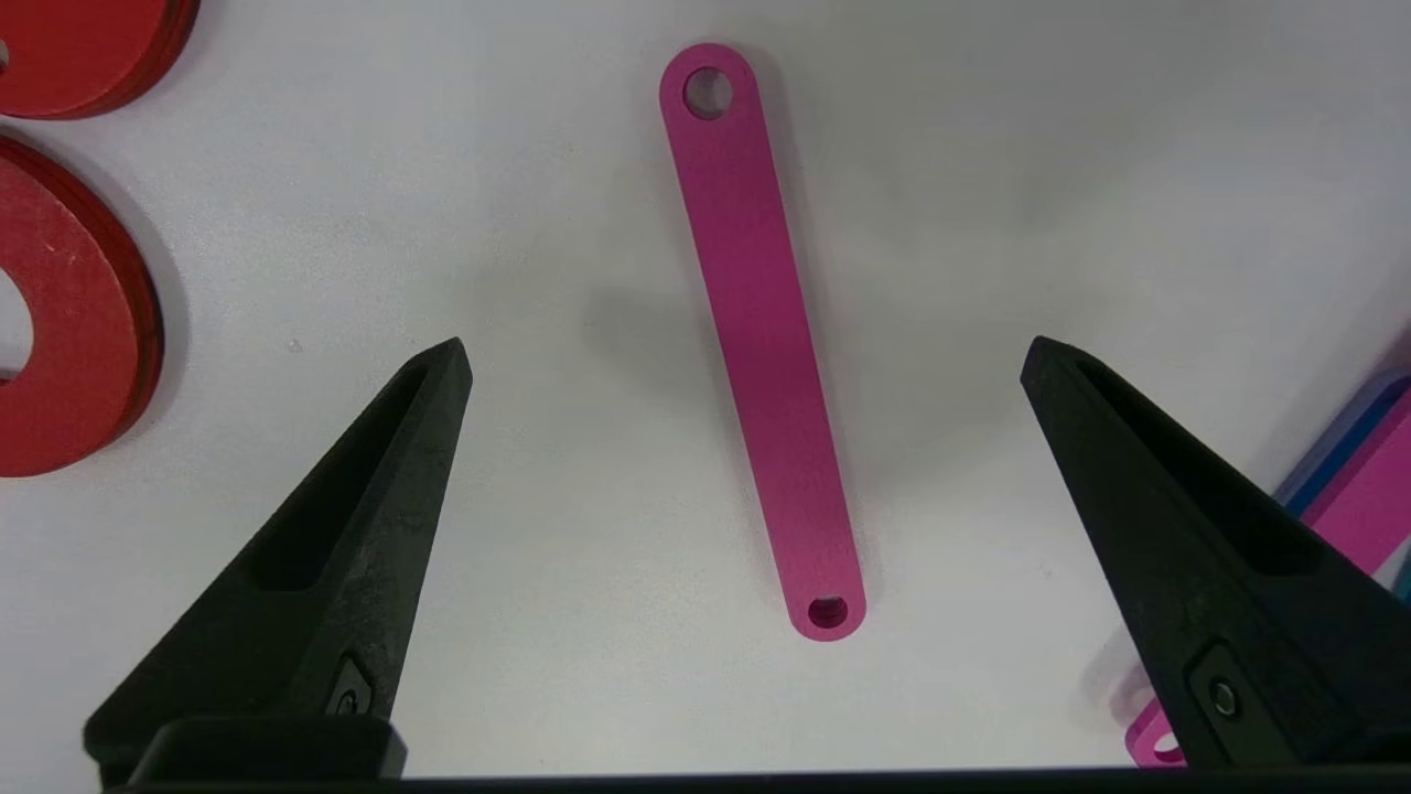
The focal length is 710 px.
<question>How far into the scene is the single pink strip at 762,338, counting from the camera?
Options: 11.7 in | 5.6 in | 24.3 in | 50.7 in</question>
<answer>5.6 in</answer>
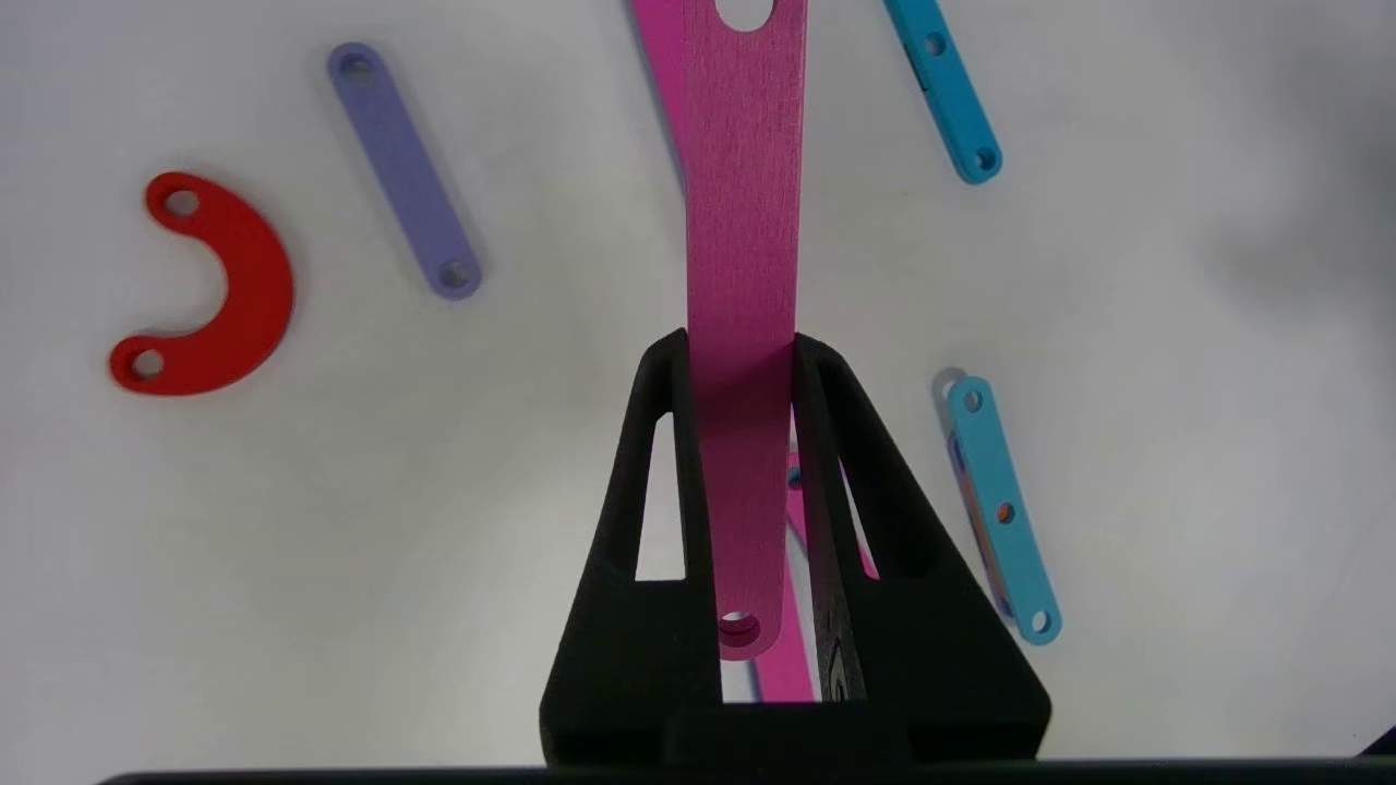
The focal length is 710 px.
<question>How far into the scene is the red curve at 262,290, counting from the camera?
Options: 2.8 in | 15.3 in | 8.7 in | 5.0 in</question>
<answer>8.7 in</answer>
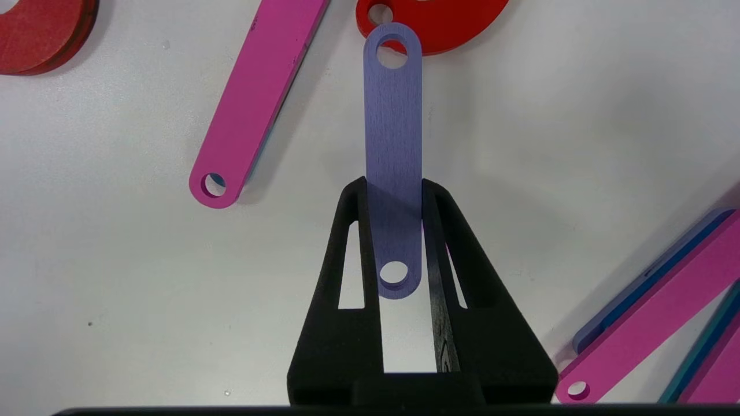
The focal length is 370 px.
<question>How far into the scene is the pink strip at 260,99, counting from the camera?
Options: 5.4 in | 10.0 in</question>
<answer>5.4 in</answer>
